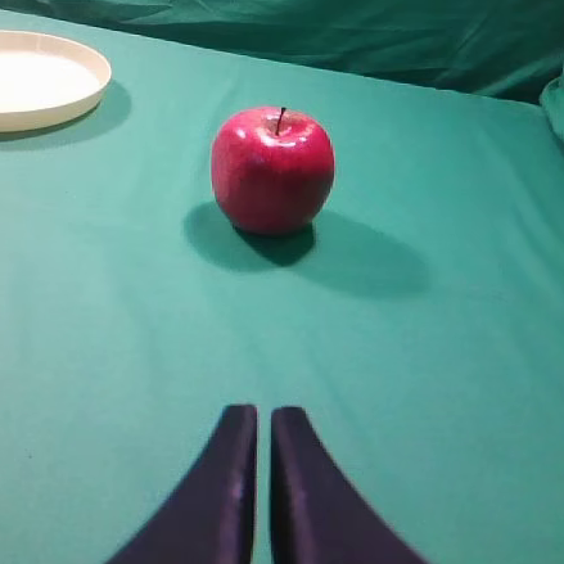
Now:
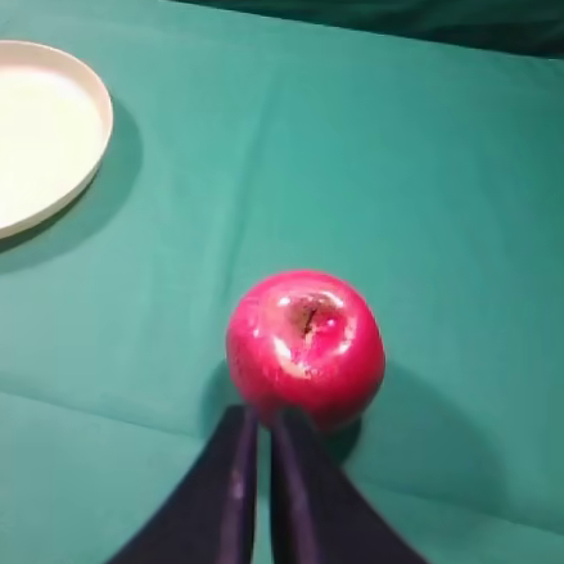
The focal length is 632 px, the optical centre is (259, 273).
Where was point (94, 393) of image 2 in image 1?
[95, 213]
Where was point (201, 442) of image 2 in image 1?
[187, 243]
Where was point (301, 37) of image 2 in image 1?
[256, 64]
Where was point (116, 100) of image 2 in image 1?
[111, 79]
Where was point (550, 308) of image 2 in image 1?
[453, 195]
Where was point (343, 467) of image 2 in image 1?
[302, 260]
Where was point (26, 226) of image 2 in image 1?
[39, 122]
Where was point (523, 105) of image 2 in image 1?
[423, 107]
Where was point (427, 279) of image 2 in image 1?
[360, 177]
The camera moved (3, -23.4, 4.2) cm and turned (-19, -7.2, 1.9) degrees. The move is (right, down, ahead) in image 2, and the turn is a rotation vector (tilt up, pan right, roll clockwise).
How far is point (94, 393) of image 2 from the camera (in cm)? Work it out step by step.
Match in image 1: (95, 213)
Lens distortion: small
Corrected for the turn = (95, 213) rotated by (19, 7.2, -1.9) degrees = (162, -5)
Disparity in y = -5 - 393 = -398 px
Pixels from centre = -5 - 273 = -278 px
Depth = (focal length * move down - pixels from centre * move ahead) / disparity = (632 * (-23.4) - (-278) * 4.2) / (-398) = (-14788.8 - (-1167.6)) / (-398) = -13621.2 / (-398) = 34.2 cm
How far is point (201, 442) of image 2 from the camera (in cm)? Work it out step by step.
Match in image 1: (187, 243)
Lens distortion: small
Corrected for the turn = (187, 243) rotated by (19, 7.2, -1.9) degrees = (260, 23)
Disparity in y = 23 - 442 = -419 px
Pixels from centre = 23 - 273 = -250 px
Depth = (focal length * move down - pixels from centre * move ahead) / disparity = (632 * (-23.4) - (-250) * 4.2) / (-419) = (-14788.8 - (-1050)) / (-419) = -13738.8 / (-419) = 32.8 cm
